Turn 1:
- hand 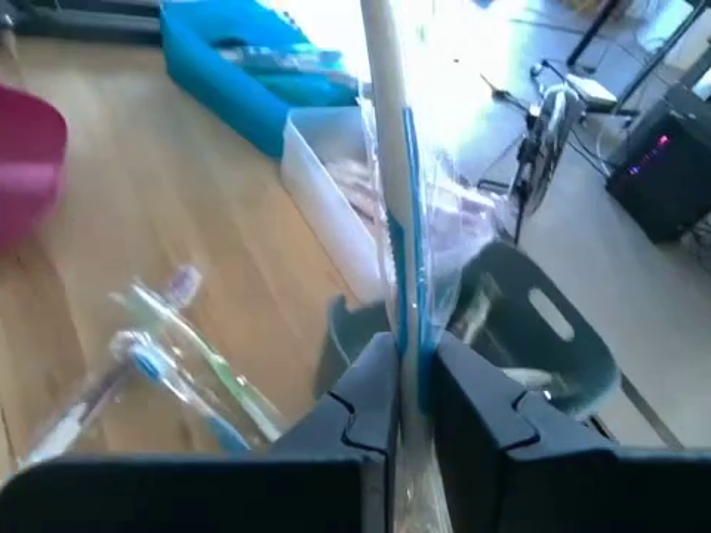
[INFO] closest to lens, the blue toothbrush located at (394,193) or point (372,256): The blue toothbrush located at (394,193).
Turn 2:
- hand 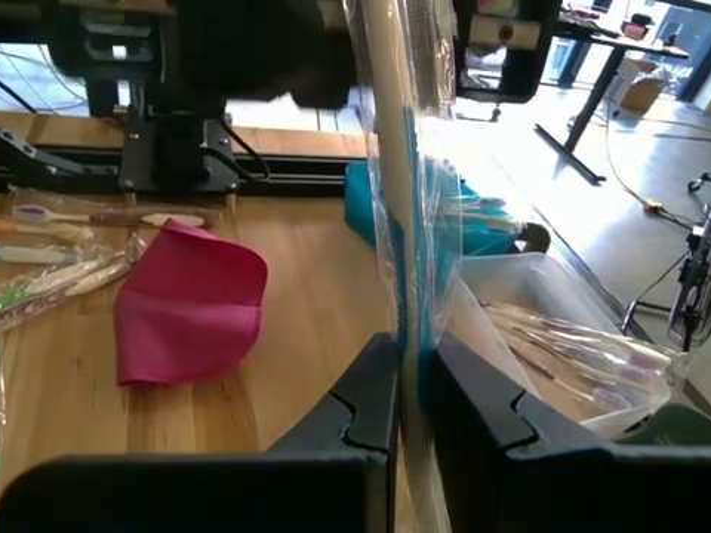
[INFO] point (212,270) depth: 0.442 metres.
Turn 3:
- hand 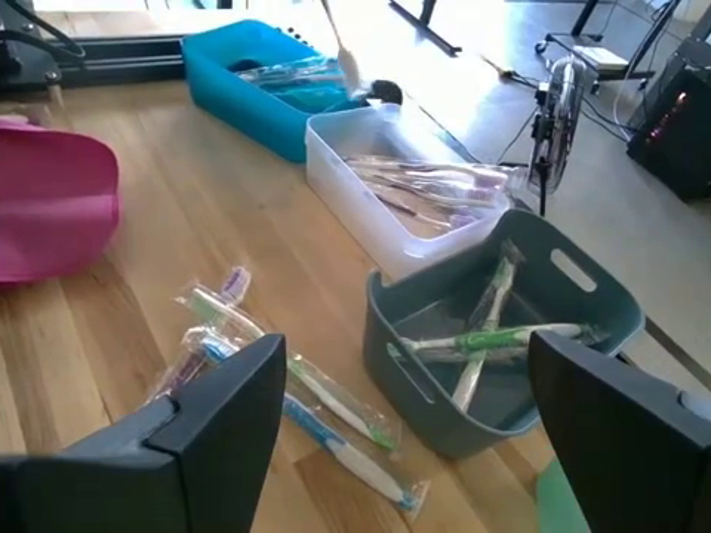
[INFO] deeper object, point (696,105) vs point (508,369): Point (696,105).
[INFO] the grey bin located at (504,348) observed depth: 0.376 metres.
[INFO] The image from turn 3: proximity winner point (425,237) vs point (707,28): Point (425,237).
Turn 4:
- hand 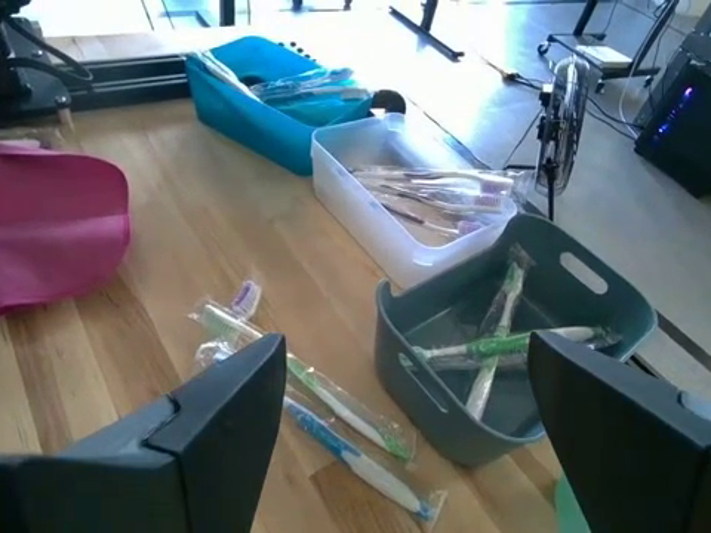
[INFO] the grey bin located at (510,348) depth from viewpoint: 0.376 metres.
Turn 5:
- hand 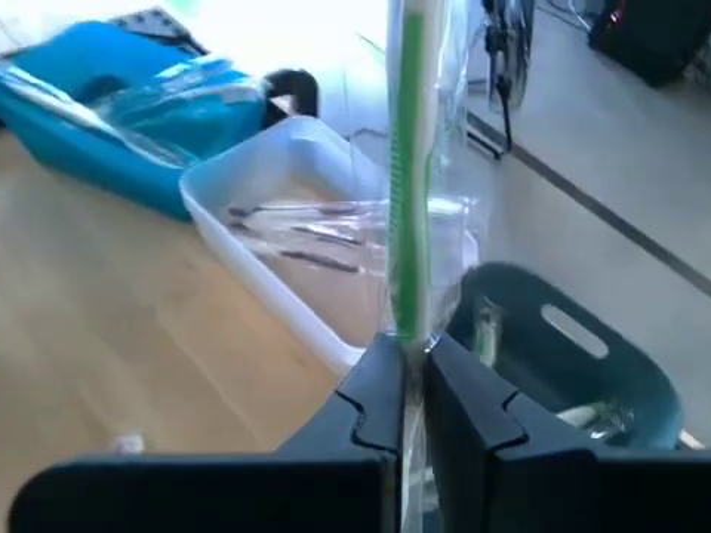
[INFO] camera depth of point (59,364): 0.315 metres.
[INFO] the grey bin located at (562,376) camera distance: 0.324 metres.
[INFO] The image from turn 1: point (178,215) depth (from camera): 0.395 metres.
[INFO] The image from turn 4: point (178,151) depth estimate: 0.519 metres.
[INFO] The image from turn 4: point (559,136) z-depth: 1.805 metres.
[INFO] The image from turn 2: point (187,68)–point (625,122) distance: 4.642 metres.
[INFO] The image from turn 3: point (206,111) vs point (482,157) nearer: Point (206,111).
